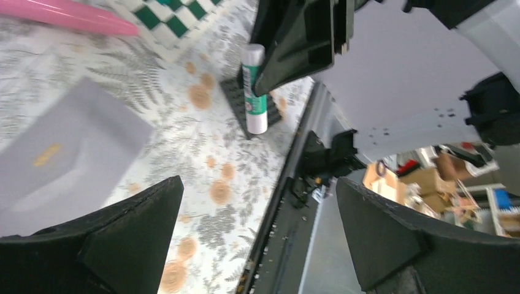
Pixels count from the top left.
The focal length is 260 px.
From the tips of the fingers, how far is it to the glue stick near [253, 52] in inches? -> 4.8in.
